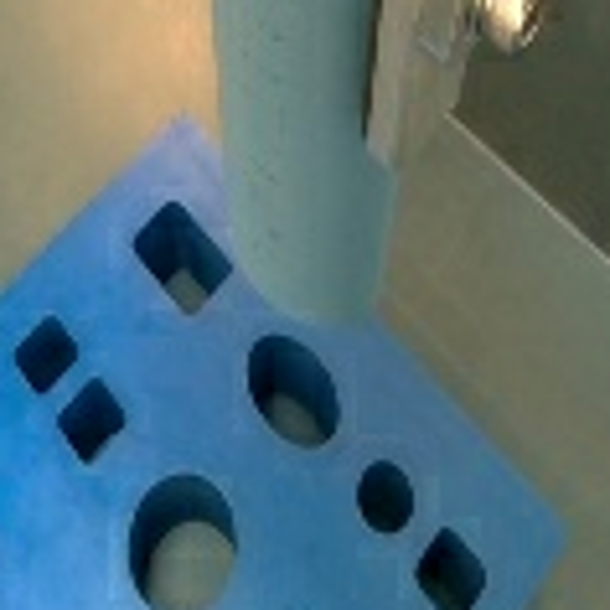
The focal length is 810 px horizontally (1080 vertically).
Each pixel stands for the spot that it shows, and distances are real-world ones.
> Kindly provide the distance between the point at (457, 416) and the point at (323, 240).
That's roughly 0.203 meters.
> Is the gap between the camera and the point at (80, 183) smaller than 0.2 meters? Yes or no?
no
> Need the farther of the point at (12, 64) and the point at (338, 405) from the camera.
The point at (12, 64) sits farther back.
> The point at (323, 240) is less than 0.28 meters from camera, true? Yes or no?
yes
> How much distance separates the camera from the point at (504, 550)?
Somewhere near 0.329 meters.
